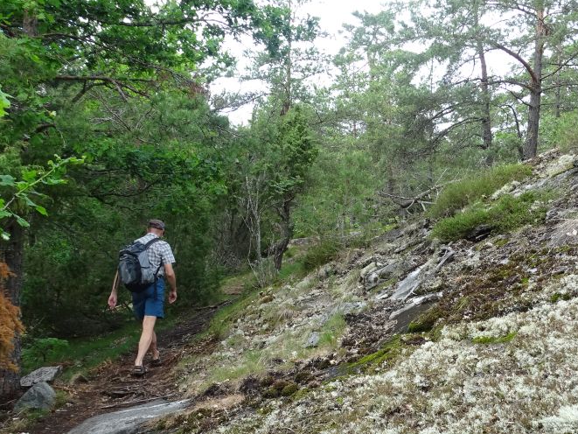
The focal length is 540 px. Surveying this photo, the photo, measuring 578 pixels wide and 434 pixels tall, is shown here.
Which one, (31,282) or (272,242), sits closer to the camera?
(31,282)

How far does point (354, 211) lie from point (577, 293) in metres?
8.99

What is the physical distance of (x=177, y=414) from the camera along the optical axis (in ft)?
20.2

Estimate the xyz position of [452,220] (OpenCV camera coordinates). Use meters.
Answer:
(2.68, 0.05, 8.57)

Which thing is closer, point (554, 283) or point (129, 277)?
point (554, 283)

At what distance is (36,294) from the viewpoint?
13.5 meters

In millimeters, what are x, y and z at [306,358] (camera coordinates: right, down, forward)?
(240, 1839, 6957)

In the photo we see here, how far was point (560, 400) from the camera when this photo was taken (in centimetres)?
318

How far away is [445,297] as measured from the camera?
6.45 m

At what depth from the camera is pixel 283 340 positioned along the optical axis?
333 inches

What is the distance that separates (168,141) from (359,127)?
1736 cm

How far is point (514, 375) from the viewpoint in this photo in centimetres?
379

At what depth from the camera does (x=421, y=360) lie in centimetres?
482

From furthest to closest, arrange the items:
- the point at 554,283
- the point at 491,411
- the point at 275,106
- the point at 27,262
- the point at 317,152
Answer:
the point at 275,106 > the point at 317,152 > the point at 27,262 > the point at 554,283 > the point at 491,411

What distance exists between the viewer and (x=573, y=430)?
2.81 metres

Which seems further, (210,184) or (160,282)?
(210,184)

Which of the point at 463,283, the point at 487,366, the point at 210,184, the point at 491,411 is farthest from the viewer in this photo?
the point at 210,184

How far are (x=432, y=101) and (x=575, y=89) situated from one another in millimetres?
6827

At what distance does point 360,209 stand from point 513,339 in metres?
9.43

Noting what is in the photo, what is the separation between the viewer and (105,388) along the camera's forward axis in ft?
29.6

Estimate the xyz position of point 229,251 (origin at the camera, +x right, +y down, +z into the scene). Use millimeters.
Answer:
(-1844, 1111, 17404)

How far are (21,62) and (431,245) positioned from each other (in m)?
6.60

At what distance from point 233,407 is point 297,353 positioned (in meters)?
1.69
